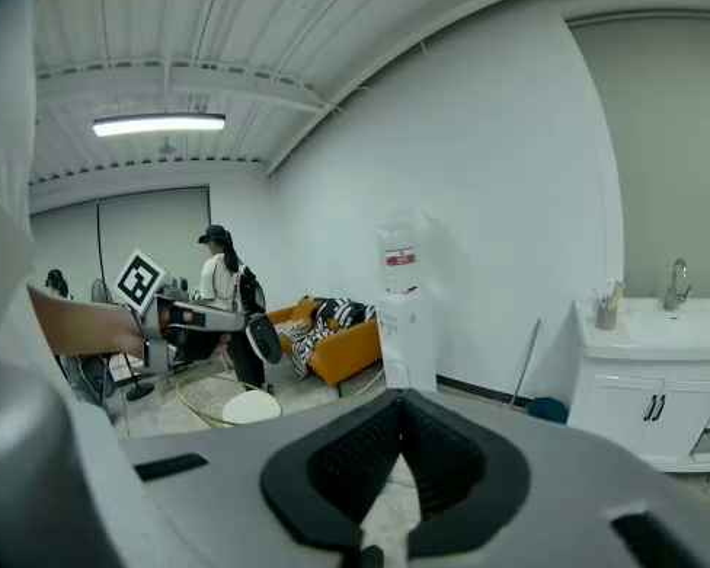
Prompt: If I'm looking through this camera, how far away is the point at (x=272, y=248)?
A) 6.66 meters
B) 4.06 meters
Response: B) 4.06 meters

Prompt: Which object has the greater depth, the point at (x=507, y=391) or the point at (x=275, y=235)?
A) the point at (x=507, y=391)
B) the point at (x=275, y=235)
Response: B) the point at (x=275, y=235)

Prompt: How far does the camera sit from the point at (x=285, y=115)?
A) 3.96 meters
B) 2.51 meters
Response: B) 2.51 meters

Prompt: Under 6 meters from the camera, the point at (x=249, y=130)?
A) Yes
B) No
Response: A) Yes

